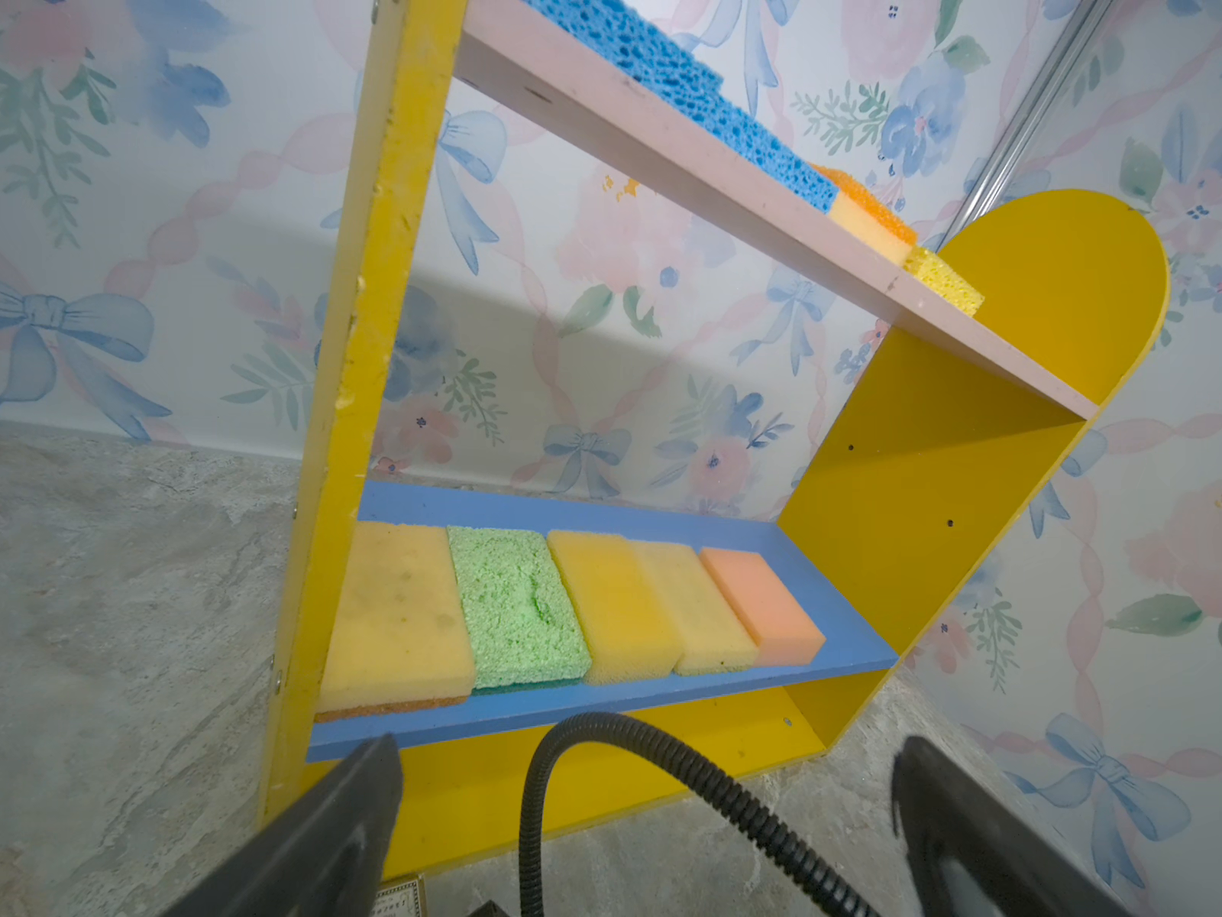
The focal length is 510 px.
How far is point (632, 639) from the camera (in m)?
0.32
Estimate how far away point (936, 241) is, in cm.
87.8
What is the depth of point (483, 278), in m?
0.61
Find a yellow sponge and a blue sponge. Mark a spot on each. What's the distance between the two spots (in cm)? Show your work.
Yellow sponge: at (634, 641), depth ~ 32.2 cm
Blue sponge: at (634, 52), depth ~ 15.6 cm
Difference in the image plane ~ 21.9 cm
Depth difference = 32.2 - 15.6 = 16.6 cm
Total distance = sqrt(difference in the image plane**2 + depth difference**2) = sqrt(21.9**2 + 16.6**2) = 27.5 cm
